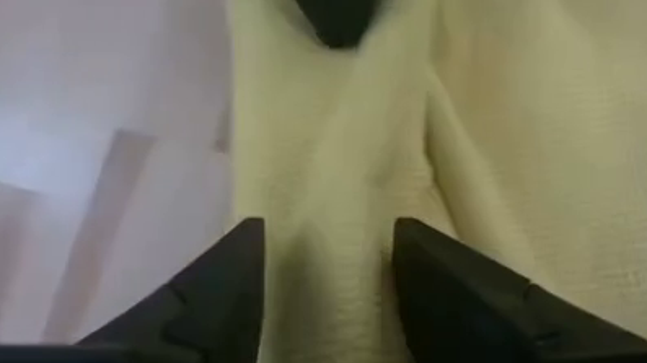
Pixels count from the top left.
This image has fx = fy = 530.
(1) Camera-to-point at (77,7) range?
A: 17.4 cm
B: 31.5 cm
Solution: A
(2) Please tell me the depth of the point at (618,337) as seen from the camera.
A: 18.7 cm
B: 31.5 cm
C: 6.6 cm
D: 11.1 cm
Solution: C
(3) How far from the camera would you say the point at (149,70) is?
A: 16.1 cm
B: 6.0 cm
C: 26.5 cm
D: 9.8 cm
Solution: A
(4) Find which of the point at (44,171) and the point at (452,56) lies farther from the camera.
A: the point at (44,171)
B: the point at (452,56)
Solution: A
